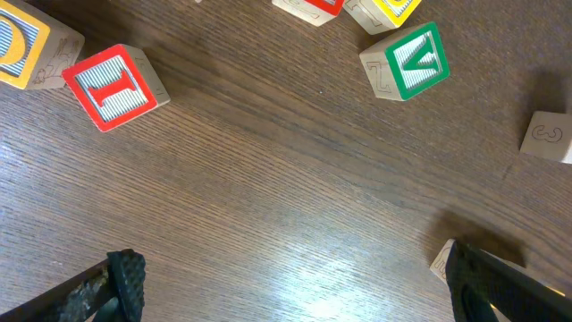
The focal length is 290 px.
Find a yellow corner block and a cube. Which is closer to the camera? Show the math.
Yellow corner block: pixel (19, 83), depth ≈ 12.1 cm
Cube: pixel (406, 66), depth ≈ 14.9 cm
Compare the depths: 12.1 < 14.9
Closer to the camera: yellow corner block
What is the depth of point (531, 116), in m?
0.21
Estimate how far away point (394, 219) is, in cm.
21.0
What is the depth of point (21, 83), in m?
0.12
